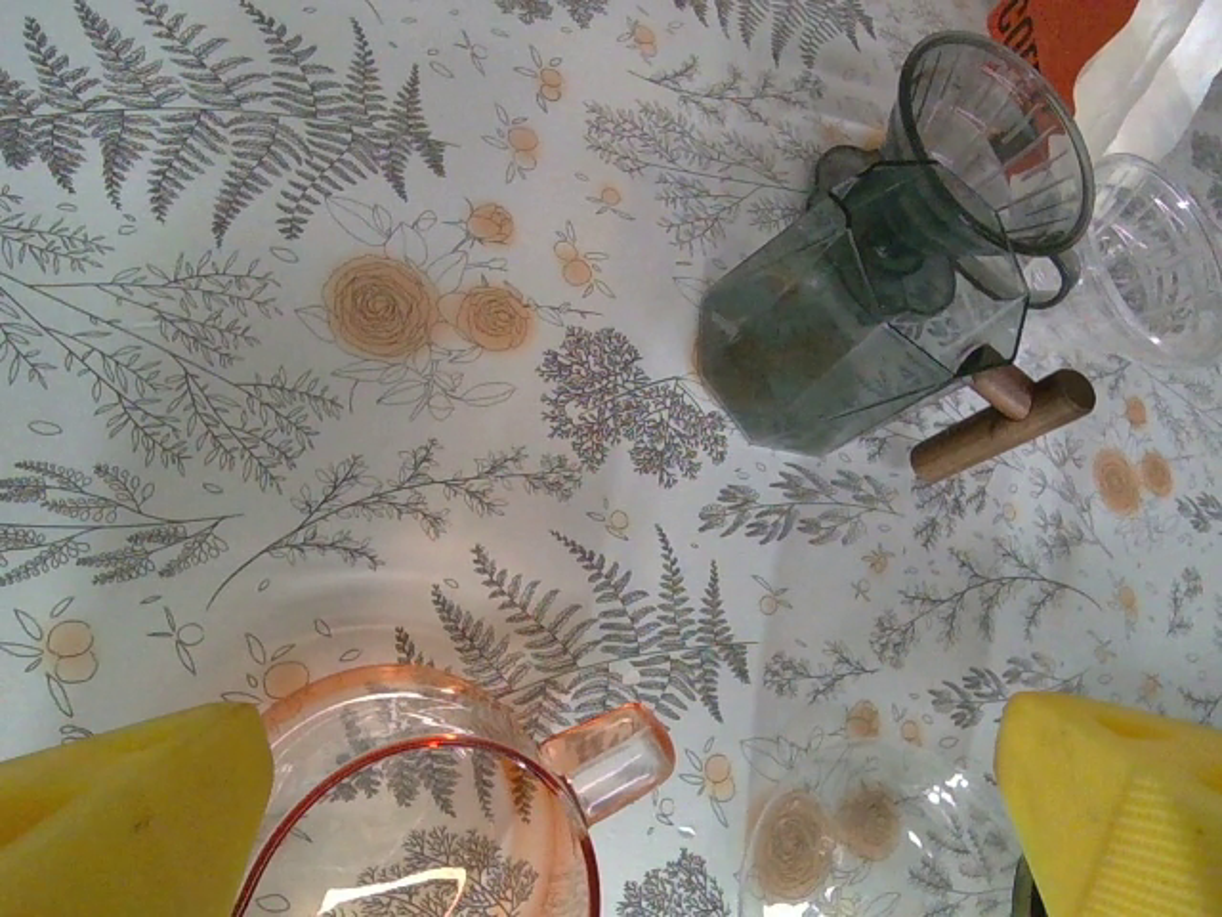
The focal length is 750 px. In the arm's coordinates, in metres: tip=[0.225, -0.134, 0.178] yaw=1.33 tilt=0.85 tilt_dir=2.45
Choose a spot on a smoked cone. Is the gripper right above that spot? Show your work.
Smoked cone: pixel (993, 144)
Spot straight below the gripper: (409, 706)
Error right in the picture ~ 0.241 m
Error up in the picture ~ 0.244 m
Picture right, in the arm's axes = (cos(yaw), sin(yaw)) = (cos(1.33), sin(1.33)) = (0.238, 0.971)
Picture up, in the arm's axes = (-sin(yaw), cos(yaw)) = (-0.971, 0.238)
Move = error right * picture right + error up * picture up = 0.241 * (0.238, 0.971) + 0.244 * (-0.971, 0.238) = (-0.180, 0.292) m
New position = tip + move = (0.225, -0.134) + (-0.180, 0.292) = (0.045, 0.158) m
Distance to move = sqrt((-0.180)**2 + 0.292**2) = 0.343 m
Lined up (within 0.02 m)? 0.343 >= 0.02, so no
